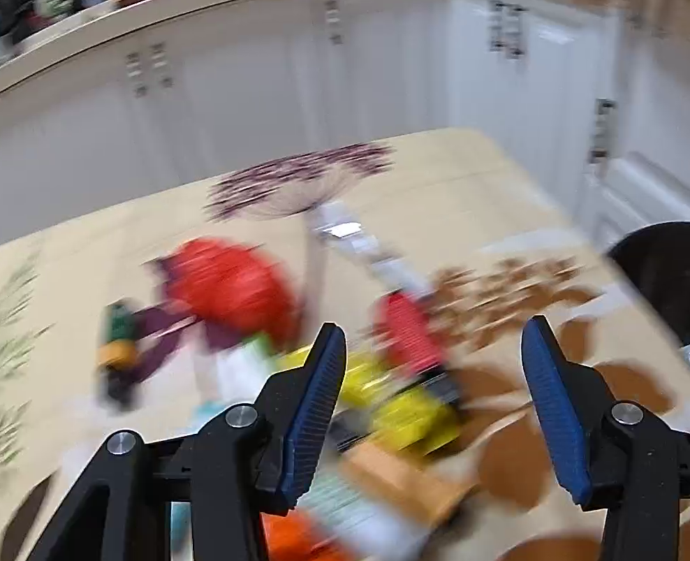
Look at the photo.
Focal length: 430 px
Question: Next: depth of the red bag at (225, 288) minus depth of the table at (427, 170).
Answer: That's about -113 mm.

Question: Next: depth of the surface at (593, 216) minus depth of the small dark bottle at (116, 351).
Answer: That's about 448 mm.

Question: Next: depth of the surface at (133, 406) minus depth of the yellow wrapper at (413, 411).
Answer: That's about 48 mm.

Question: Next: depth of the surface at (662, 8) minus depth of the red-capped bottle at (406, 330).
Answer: That's about 106 mm.

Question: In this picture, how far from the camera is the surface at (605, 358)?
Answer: The depth is 196 mm.

